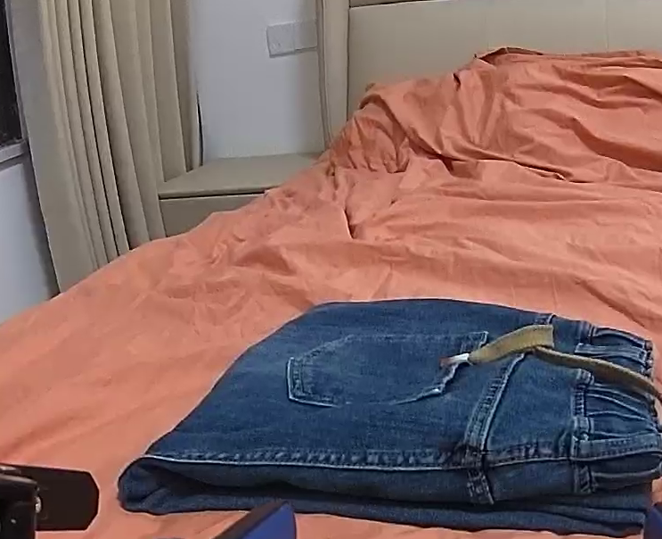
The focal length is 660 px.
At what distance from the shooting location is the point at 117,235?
1601 millimetres

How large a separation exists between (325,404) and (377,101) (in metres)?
1.036

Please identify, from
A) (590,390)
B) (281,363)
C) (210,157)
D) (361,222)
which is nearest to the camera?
(590,390)

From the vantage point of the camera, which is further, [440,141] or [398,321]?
[440,141]

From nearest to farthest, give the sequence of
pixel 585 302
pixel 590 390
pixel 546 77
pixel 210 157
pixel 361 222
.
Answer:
pixel 590 390 < pixel 585 302 < pixel 361 222 < pixel 546 77 < pixel 210 157

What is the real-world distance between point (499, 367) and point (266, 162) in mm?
1480

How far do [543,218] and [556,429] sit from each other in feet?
1.742

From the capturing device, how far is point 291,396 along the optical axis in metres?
0.451

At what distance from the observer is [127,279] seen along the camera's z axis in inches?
31.44

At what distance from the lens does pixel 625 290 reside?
0.578m

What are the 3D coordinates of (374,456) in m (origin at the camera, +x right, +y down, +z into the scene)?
(0.024, 0.107, 0.374)

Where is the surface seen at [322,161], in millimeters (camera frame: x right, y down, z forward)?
(-25, -246, 1523)

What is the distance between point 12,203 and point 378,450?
1.386 meters

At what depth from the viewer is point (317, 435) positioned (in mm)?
391

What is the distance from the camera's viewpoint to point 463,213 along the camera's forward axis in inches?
35.06

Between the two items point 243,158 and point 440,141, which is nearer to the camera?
point 440,141

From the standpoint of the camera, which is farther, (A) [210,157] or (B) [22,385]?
(A) [210,157]

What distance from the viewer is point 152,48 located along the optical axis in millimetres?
1758

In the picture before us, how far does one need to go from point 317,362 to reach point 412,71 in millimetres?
1190

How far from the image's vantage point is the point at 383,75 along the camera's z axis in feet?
5.196

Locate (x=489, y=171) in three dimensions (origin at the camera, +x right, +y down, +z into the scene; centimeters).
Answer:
(25.0, -15.9, 104.1)

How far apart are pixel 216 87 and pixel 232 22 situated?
0.671ft

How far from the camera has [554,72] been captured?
1167mm
